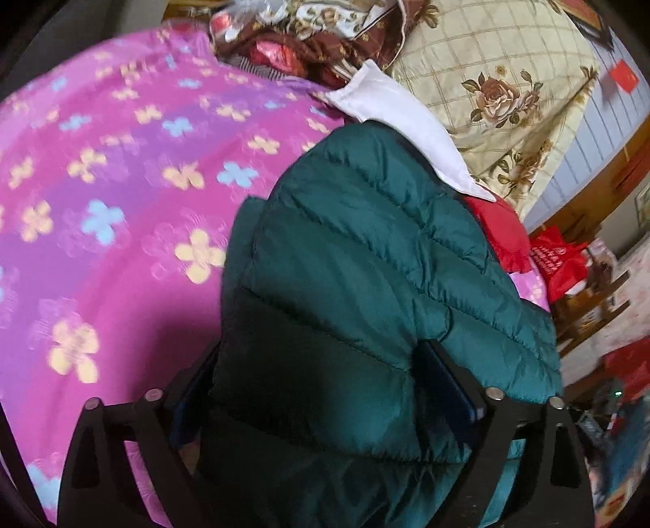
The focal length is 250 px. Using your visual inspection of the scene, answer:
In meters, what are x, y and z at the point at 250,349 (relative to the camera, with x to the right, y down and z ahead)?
(-0.025, 0.025, 0.077)

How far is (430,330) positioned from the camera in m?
0.11

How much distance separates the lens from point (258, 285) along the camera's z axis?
8.7cm

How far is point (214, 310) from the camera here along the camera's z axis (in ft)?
0.47

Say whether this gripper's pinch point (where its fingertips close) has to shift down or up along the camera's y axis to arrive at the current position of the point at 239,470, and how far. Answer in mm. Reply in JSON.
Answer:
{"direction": "down", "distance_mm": 21}

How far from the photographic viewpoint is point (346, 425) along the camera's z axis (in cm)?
6.8

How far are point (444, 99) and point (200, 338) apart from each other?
894mm

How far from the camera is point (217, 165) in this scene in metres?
0.20

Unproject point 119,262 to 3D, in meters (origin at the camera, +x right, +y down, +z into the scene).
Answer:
(-0.132, -0.007, 0.120)

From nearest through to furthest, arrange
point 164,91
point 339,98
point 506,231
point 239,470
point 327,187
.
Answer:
point 239,470 → point 327,187 → point 164,91 → point 339,98 → point 506,231

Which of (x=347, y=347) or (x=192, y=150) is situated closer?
(x=347, y=347)

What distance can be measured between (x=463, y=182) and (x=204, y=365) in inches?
22.51

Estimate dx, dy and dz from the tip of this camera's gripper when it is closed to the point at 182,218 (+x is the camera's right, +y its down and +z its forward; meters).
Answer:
(-0.105, -0.075, 0.030)

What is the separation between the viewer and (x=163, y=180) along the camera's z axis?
16.6 centimetres

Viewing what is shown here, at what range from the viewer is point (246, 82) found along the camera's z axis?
0.34m

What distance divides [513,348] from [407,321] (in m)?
0.09

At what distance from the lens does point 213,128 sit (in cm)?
23.1

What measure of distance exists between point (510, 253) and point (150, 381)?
0.65 m

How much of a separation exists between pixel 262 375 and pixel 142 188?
180 mm

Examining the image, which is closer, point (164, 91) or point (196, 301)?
point (196, 301)

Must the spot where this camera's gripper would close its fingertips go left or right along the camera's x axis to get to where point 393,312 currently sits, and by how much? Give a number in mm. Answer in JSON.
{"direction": "right", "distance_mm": 28}

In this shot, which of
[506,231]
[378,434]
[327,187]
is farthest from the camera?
[506,231]

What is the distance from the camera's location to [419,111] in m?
0.48

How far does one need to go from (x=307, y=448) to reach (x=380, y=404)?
2.9 cm

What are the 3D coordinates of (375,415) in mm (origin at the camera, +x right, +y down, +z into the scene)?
(17, 48, 73)

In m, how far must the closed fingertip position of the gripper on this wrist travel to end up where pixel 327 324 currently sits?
0.05

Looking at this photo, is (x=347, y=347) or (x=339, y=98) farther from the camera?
(x=339, y=98)
